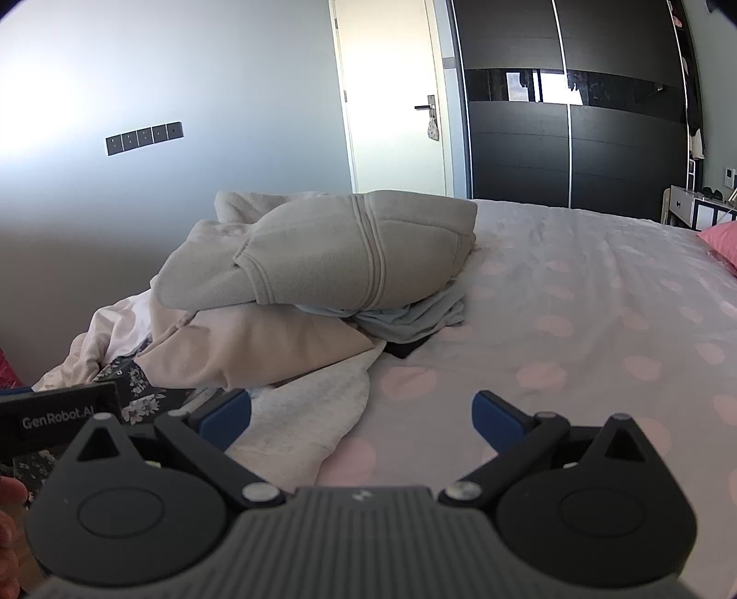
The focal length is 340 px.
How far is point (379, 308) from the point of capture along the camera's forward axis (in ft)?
1.436

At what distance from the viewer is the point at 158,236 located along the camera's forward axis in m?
1.410

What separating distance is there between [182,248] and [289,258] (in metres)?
0.140

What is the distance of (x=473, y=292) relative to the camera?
27.02 inches

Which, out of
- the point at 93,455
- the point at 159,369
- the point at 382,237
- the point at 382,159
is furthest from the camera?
the point at 382,159

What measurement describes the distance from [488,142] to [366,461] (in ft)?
7.720

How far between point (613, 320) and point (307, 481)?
594 millimetres

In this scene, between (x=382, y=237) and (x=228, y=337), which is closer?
(x=228, y=337)

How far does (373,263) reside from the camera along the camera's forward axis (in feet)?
1.371

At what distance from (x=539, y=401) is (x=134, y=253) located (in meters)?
1.636

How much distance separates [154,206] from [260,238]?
53.25 inches

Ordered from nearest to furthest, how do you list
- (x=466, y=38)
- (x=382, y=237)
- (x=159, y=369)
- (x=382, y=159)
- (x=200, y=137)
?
(x=159, y=369), (x=382, y=237), (x=200, y=137), (x=466, y=38), (x=382, y=159)

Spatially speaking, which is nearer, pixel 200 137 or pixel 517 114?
pixel 200 137

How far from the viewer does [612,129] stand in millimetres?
1570

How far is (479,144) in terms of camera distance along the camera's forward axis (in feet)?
6.977

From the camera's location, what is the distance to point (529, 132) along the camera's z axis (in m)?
1.896

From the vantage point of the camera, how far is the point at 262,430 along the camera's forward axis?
33.0 cm

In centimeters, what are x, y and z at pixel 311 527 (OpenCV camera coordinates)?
(-0.9, 3.5, 4.6)

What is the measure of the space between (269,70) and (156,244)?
4.156 ft

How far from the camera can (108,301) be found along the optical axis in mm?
1248

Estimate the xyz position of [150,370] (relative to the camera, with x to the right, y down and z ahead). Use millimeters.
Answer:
(-229, 65, 312)

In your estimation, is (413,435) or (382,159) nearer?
(413,435)

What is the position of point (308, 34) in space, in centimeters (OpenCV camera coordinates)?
(-41.1, -197.2, 186.2)
